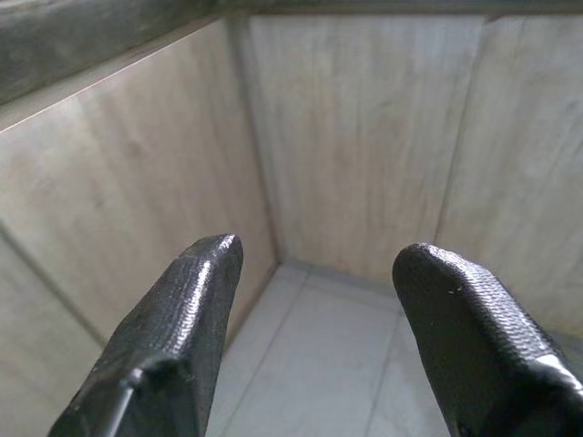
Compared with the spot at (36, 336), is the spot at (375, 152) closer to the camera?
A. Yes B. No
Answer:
B
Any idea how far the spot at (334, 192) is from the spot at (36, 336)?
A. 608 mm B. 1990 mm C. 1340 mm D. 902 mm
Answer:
A
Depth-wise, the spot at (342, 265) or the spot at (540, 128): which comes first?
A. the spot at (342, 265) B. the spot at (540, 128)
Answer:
B
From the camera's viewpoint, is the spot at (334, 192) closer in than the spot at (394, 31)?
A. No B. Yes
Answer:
A
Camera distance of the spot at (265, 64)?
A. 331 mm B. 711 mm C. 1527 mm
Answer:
B
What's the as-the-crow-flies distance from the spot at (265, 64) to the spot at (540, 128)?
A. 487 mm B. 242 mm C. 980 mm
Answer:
A
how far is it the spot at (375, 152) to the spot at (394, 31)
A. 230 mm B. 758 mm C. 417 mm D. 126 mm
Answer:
A
